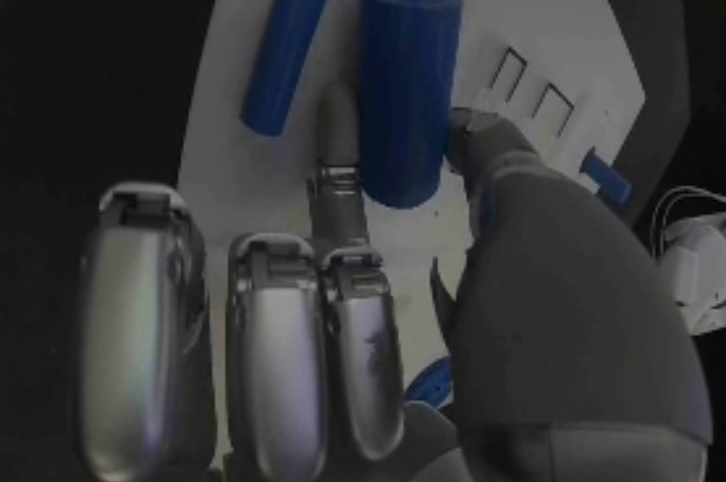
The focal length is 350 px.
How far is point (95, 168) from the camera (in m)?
0.09
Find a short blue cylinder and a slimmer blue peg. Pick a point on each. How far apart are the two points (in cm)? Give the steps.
Short blue cylinder: pixel (404, 87), depth ~ 10.7 cm
Slimmer blue peg: pixel (294, 27), depth ~ 9.1 cm
Difference across the image ~ 3.3 cm
Depth difference = 10.7 - 9.1 = 1.6 cm
Distance = sqrt(difference across the image**2 + depth difference**2) = sqrt(3.3**2 + 1.6**2) = 3.7 cm
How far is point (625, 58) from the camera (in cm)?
25.0
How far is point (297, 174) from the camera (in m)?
0.13
